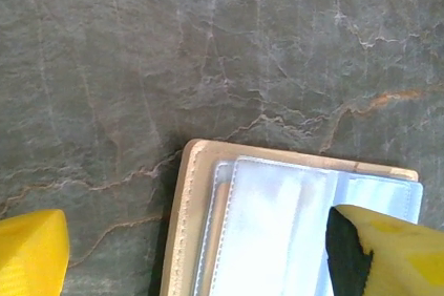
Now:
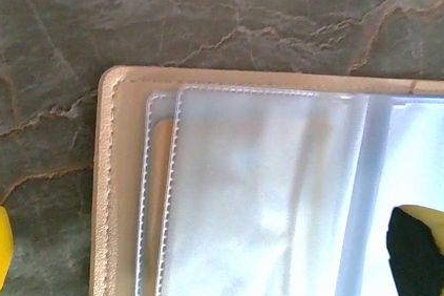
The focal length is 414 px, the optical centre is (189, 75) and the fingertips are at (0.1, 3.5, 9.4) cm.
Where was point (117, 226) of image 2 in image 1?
[183, 267]
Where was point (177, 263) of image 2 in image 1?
out of view
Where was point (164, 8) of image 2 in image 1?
[221, 97]
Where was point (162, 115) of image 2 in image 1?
[223, 179]
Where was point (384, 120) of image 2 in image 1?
[345, 190]
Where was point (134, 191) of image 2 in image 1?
[197, 239]
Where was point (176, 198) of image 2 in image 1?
[225, 246]
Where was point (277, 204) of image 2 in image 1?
[282, 250]
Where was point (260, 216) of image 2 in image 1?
[273, 261]
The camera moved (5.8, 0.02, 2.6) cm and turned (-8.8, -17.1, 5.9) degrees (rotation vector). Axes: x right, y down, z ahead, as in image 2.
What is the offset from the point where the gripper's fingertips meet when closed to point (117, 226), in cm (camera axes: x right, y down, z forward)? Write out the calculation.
In image 1: (183, 267)
Lens distortion: small
Corrected for the turn = (183, 267) rotated by (8.8, 17.1, -5.9) degrees = (323, 194)
Parallax in x = 323 - 117 = 206 px
Pixels from centre = 323 - 189 = 134 px
Depth = (focal length * move right - pixels from centre * move ahead) / parallax = (414 * 5.8 - 134 * 2.6) / 206 = (2401.2 - 348.4) / 206 = 2052.8 / 206 = 10.0 cm
Right of the camera = (x - centre x) * depth / focal length = (117 - 189) * 10.0 / 414 = -1.7 cm
Down from the camera = (y - centre y) * depth / focal length = (226 - 75) * 10.0 / 414 = 3.6 cm
From the fingertips = (right, down, depth) - fingertips = (-1.7, 3.6, 10.0) - (0.1, 3.5, 9.4) = (-1.8, 0.1, 0.6) cm
Between the fingers? yes
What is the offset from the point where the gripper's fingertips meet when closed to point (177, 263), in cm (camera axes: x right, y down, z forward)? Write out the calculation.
In image 1: out of view, so can't triangulate
Depth ~ 10.8 cm
Right of the camera = (x - centre x) * depth / focal length = (177 - 189) * 10.8 / 414 = -0.3 cm
Down from the camera = (y - centre y) * depth / focal length = (263 - 75) * 10.8 / 414 = 4.9 cm
From the fingertips = (right, down, depth) - fingertips = (-0.3, 4.9, 10.8) - (0.1, 3.5, 9.4) = (-0.4, 1.4, 1.4) cm
Between the fingers? no
